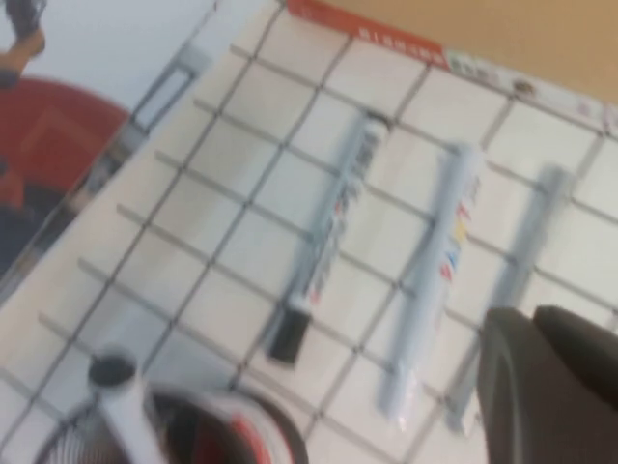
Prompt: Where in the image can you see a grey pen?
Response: column 526, row 241

